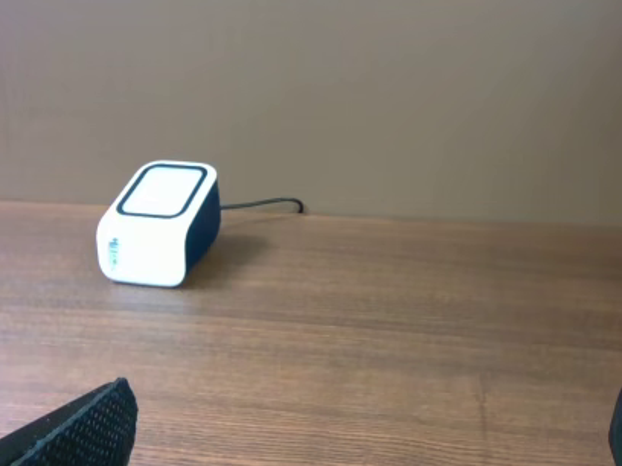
Camera distance of pixel column 577, row 215?
58.9 centimeters.
Which of pixel column 392, row 51 and pixel column 259, row 189 is at the greater distance from the camera?
Pixel column 259, row 189.
What's the distance from my viewpoint to pixel column 153, row 311?
46.0 centimeters.
Checking: how far is pixel column 305, row 69 from my camera right now?
56.8 centimeters.
In this image, which is closer: pixel column 112, row 338 or pixel column 139, row 89?
Pixel column 112, row 338.
